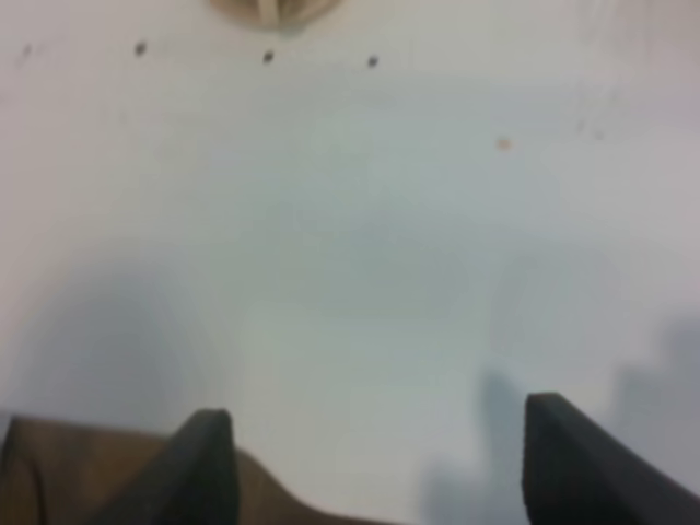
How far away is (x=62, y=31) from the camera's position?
1.567 ft

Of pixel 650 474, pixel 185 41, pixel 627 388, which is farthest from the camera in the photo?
pixel 185 41

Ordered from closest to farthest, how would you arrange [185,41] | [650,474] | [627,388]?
[650,474]
[627,388]
[185,41]

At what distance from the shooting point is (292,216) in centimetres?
38.6

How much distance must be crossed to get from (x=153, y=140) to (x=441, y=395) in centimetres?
23.9

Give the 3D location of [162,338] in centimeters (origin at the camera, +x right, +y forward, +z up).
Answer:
(-10.4, 37.3, -4.0)

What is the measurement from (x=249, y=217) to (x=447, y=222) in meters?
0.116

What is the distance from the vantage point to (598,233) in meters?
0.357

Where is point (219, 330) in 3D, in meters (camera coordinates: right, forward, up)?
(-0.072, 0.369, -0.036)

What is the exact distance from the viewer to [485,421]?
0.331 meters

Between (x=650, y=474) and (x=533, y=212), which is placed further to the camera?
(x=533, y=212)

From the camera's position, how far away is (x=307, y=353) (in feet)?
1.169

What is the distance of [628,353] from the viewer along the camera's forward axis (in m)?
0.330

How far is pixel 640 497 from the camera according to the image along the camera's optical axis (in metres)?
0.082

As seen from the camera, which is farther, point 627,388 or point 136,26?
point 136,26

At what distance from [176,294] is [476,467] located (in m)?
0.190

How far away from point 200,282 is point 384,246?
10.8 centimetres

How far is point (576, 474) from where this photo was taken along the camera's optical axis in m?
0.094

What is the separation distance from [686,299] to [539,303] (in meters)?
0.071

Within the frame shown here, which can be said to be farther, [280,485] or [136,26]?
[136,26]

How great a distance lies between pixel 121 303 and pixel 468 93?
24.2 centimetres

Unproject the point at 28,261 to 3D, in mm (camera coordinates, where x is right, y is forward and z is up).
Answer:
(-193, 403, 3)

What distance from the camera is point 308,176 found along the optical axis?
0.394 meters
